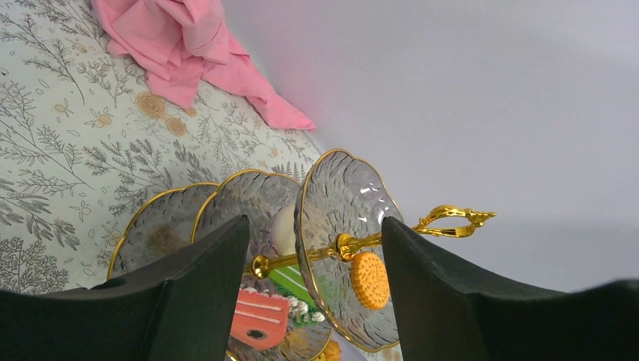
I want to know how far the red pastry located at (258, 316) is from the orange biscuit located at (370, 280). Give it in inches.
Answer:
3.9 inches.
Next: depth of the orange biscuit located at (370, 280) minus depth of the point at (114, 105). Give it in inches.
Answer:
-4.9 inches.
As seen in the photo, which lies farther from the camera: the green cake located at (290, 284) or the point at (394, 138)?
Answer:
The point at (394, 138).
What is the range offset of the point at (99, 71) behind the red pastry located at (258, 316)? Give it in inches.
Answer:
4.4 inches.
